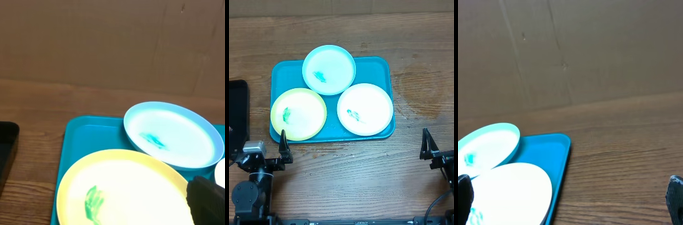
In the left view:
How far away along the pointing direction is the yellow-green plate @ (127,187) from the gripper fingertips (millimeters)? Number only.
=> 148
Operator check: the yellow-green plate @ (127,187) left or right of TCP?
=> right
